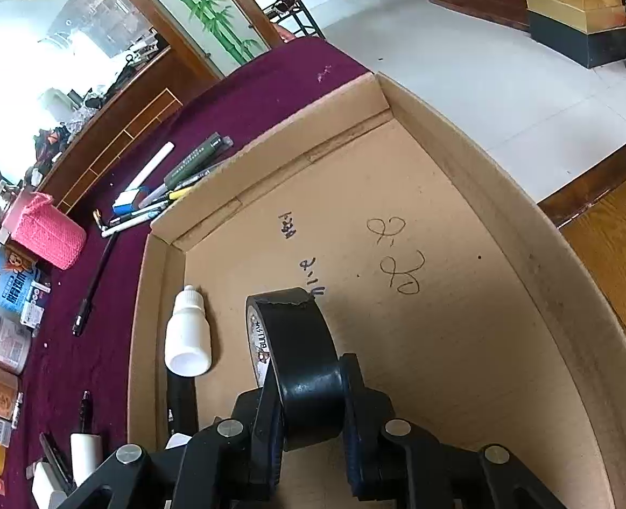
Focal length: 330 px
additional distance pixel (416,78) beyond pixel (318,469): 57.1 in
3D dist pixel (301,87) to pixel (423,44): 79.3 in
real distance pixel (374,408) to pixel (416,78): 73.9 in
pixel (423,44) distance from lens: 69.3 in
